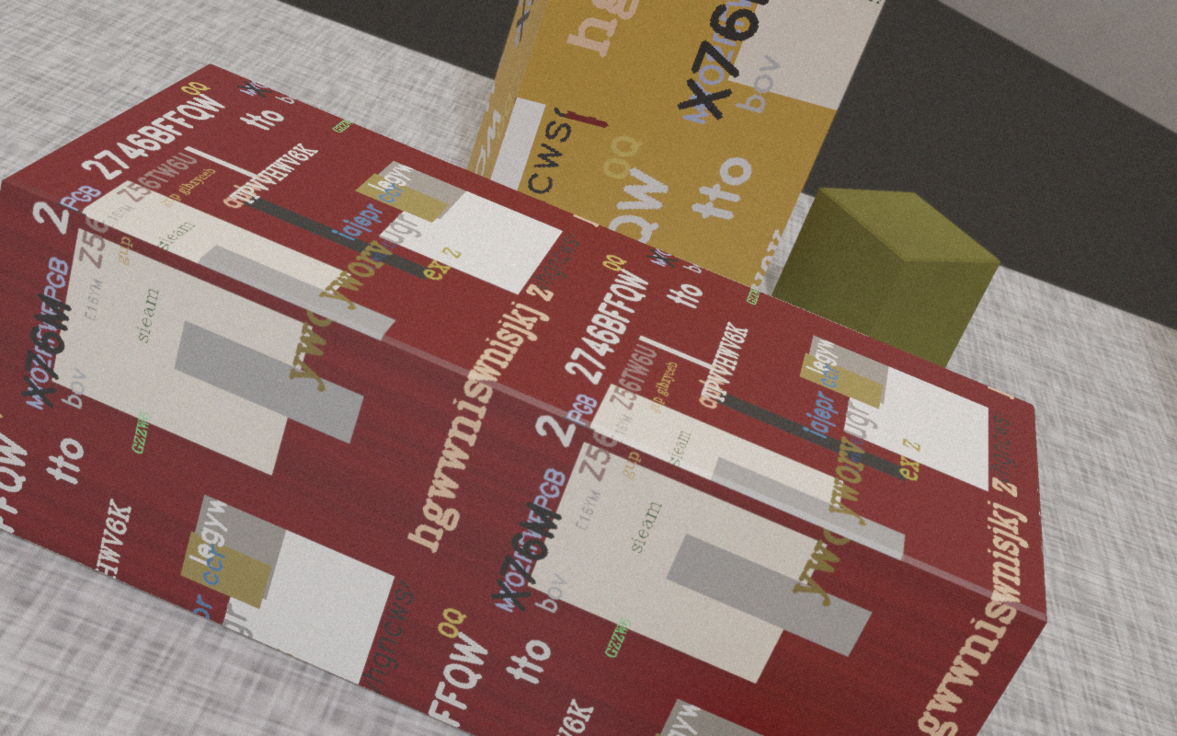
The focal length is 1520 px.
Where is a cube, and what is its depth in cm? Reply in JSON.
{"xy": [887, 270], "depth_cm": 44.5}
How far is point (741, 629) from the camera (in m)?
0.258
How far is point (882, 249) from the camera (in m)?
0.446
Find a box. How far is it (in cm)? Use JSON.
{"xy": [494, 442], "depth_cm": 25.3}
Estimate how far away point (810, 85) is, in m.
0.429
